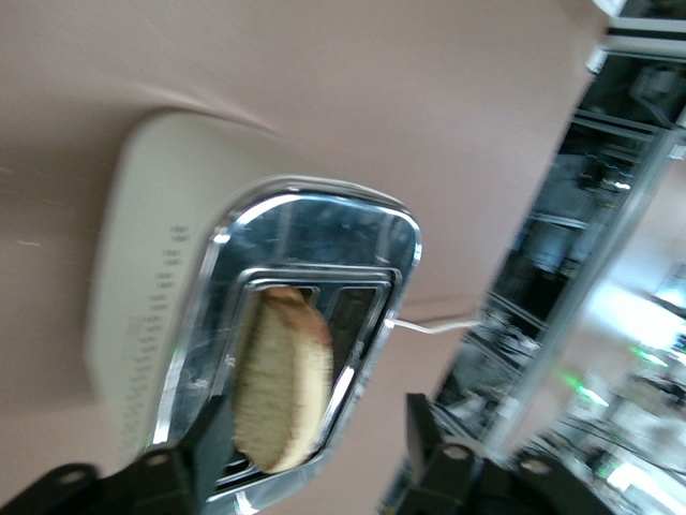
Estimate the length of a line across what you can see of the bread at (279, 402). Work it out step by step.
Real size ≈ 10.7 cm
Opposite edges: (271, 473), (294, 287)
Size in pixels = √((294 - 271)² + (473 - 287)²) = 187 px
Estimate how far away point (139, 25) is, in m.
0.275
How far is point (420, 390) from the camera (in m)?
0.787
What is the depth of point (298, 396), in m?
0.211
